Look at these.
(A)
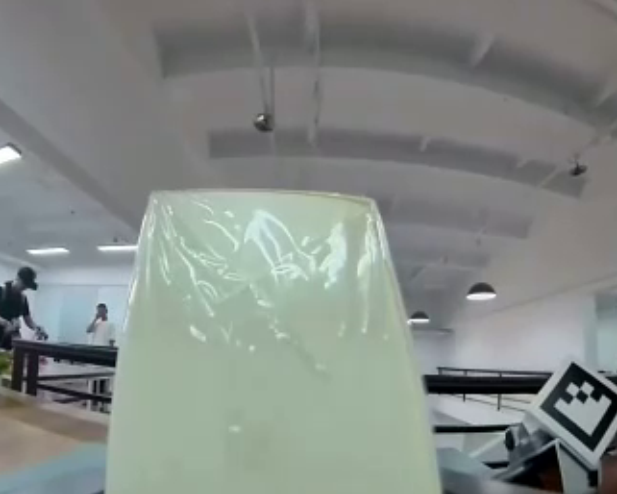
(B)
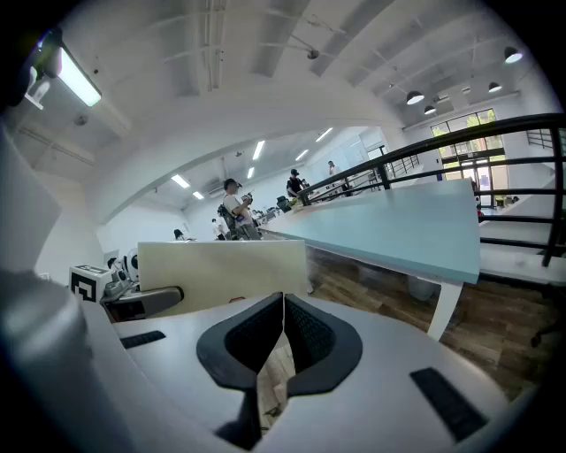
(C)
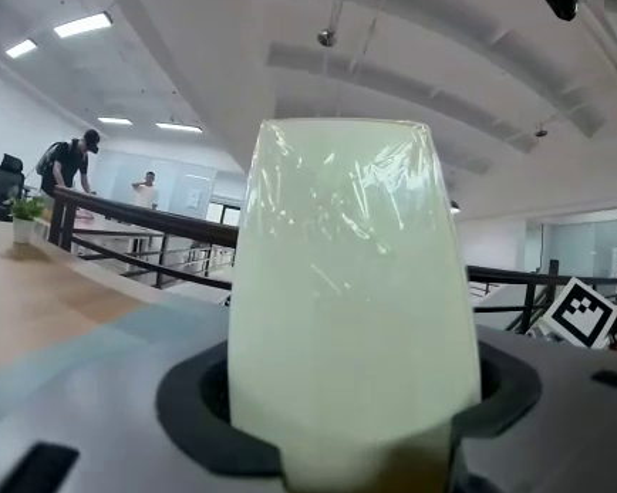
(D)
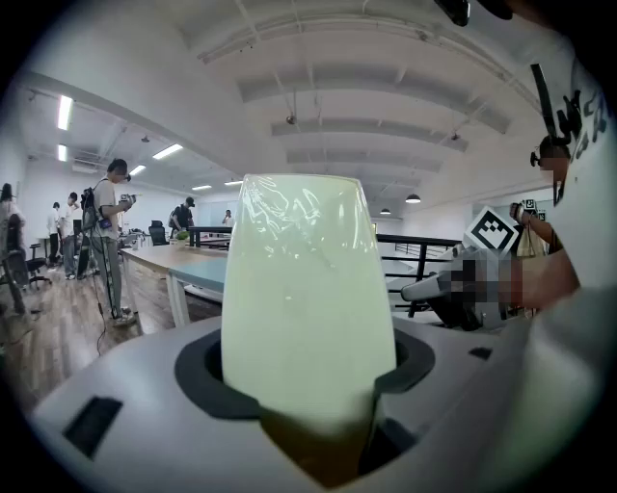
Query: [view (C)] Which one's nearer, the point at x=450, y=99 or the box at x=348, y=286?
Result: The box at x=348, y=286.
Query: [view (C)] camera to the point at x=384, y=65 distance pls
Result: 2409 millimetres.
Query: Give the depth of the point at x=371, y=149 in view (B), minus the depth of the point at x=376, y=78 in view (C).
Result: 1868 millimetres.
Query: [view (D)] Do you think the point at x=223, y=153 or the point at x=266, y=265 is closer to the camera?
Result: The point at x=266, y=265.
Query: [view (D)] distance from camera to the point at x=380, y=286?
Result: 79 millimetres.
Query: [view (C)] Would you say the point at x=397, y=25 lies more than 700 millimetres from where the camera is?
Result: Yep.
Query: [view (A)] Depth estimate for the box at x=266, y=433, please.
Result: 61 millimetres.
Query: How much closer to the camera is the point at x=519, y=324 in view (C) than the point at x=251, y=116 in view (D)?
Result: 1405 millimetres.
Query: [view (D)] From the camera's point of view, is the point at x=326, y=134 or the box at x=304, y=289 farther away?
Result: The point at x=326, y=134.
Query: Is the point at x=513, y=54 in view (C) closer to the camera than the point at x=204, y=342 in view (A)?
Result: Nope.
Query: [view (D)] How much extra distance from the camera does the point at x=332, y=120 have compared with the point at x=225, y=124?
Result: 1141 millimetres.
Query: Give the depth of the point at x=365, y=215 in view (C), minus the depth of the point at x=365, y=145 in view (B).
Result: -4648 millimetres.
